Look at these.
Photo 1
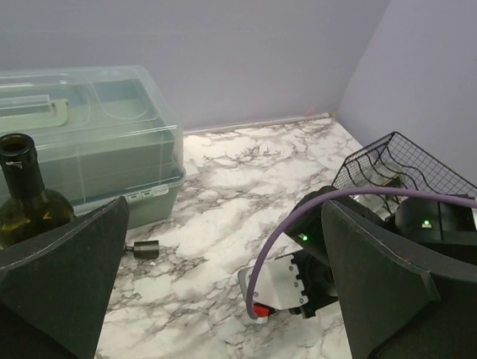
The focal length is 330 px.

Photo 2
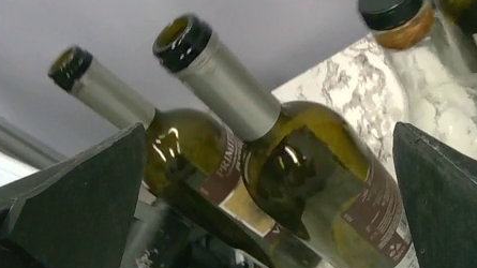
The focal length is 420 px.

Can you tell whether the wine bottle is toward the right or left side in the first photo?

left

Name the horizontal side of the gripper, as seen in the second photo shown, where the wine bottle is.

right

